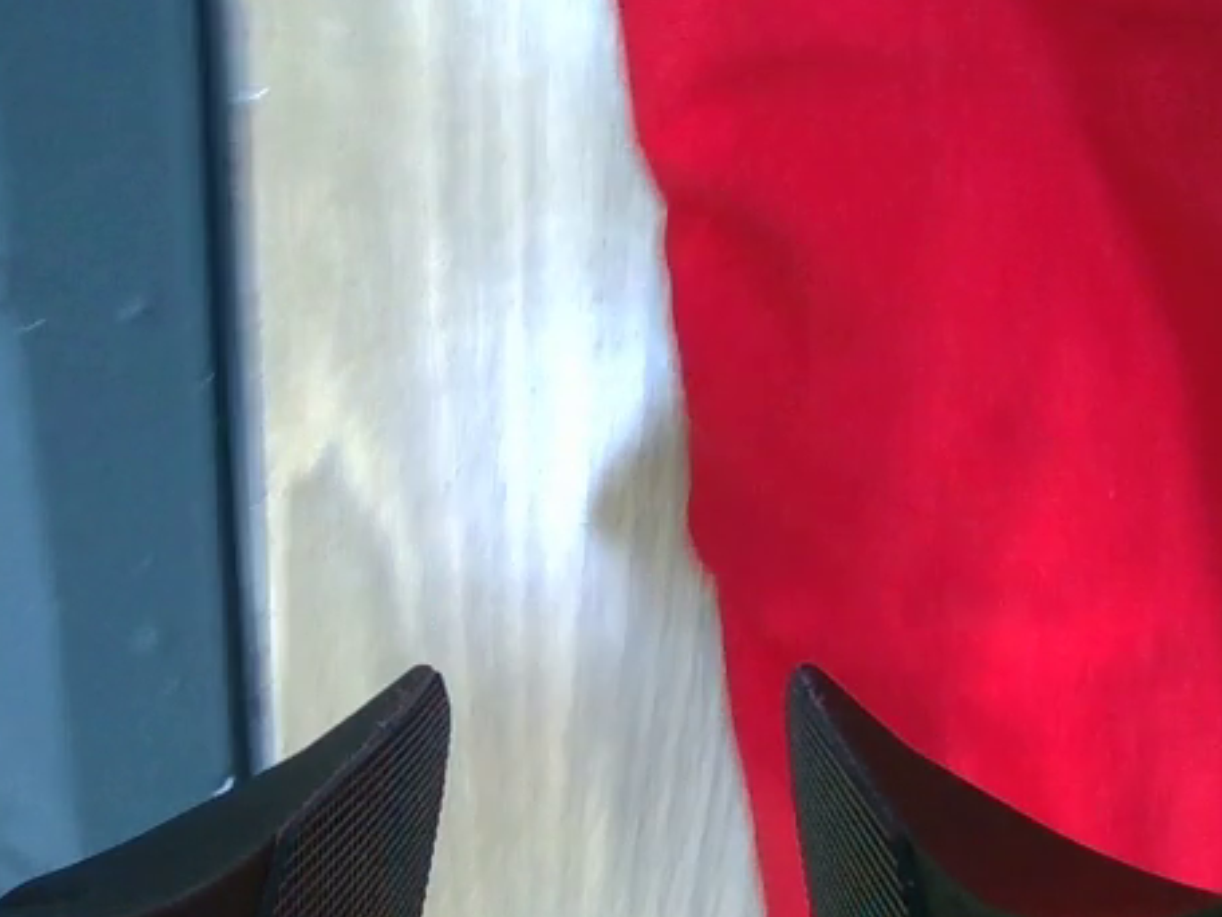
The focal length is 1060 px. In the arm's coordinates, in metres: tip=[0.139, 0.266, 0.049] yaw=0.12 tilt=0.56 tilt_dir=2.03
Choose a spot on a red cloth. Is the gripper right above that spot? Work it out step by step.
Red cloth: at (1083, 237)
Going straight down, the gripper lands at: (666, 582)
Gap right in the picture: about 0.063 m
Gap up in the picture: about 0.060 m
Picture right, in the arm's axes = (cos(yaw), sin(yaw)) = (cos(0.12), sin(0.12)) = (0.993, 0.120)
Picture up, in the arm's axes = (-sin(yaw), cos(yaw)) = (-0.120, 0.993)
Move = gap right * picture right + gap up * picture up = 0.063 * (0.993, 0.120) + 0.060 * (-0.120, 0.993) = (0.055, 0.067) m
New position = tip + move = (0.139, 0.266) + (0.055, 0.067) = (0.194, 0.333) m
Distance to move = sqrt(0.055^2 + 0.067^2) = 0.087 m
Lined up (within 0.02 m)? 0.087 >= 0.02, so no
